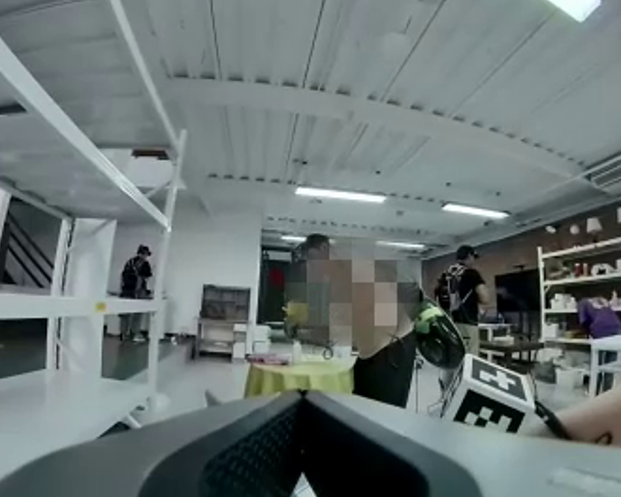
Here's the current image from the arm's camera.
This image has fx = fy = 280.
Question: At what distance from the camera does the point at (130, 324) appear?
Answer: 393.1 cm

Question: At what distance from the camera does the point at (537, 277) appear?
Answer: 406.3 cm

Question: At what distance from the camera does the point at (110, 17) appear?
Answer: 58.7 cm

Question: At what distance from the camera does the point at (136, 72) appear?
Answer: 82.2 cm

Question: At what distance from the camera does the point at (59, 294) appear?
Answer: 117.4 cm

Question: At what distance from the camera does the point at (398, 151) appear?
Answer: 315.3 cm

